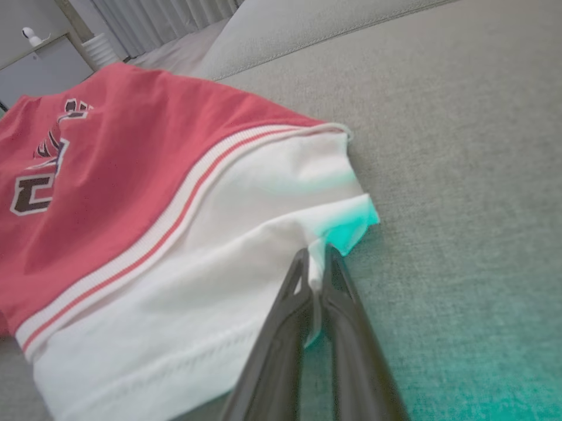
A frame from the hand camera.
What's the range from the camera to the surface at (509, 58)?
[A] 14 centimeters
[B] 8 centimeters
[A]
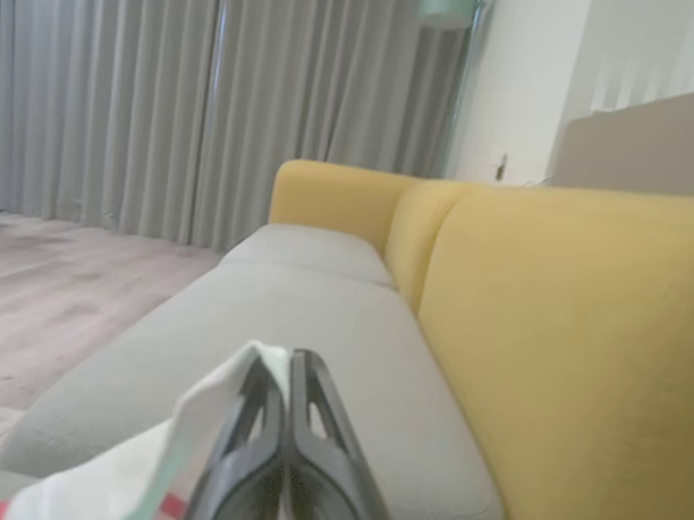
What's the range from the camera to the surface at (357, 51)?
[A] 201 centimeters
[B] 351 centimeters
[B]
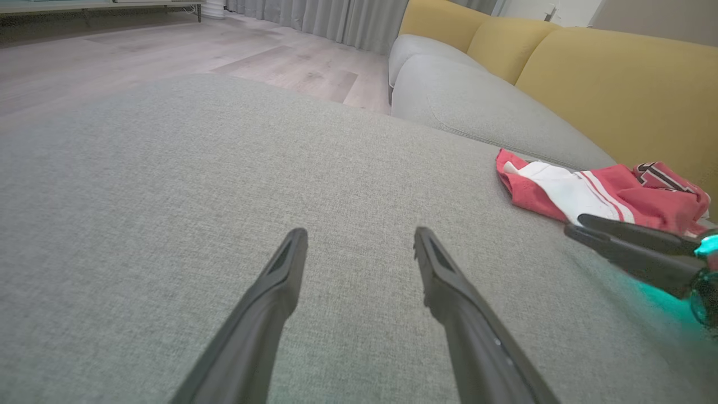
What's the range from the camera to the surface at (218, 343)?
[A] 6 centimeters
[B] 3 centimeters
[A]
